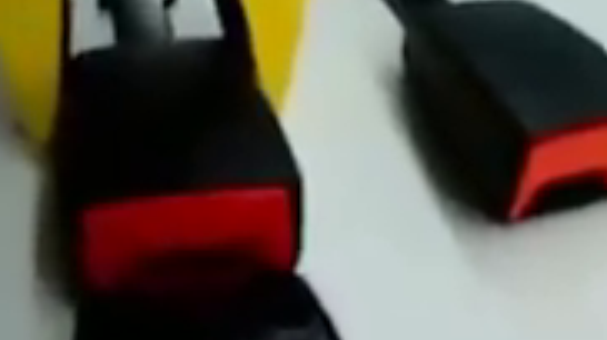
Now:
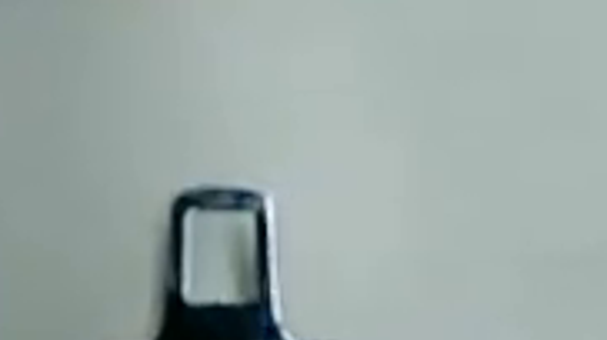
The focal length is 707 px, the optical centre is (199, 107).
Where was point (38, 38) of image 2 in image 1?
out of view
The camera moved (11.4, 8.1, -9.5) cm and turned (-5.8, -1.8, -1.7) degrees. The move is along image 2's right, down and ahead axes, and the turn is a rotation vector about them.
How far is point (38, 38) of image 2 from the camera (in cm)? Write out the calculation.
Match in image 1: out of view, so can't triangulate
Estimated depth ≈ 21.5 cm
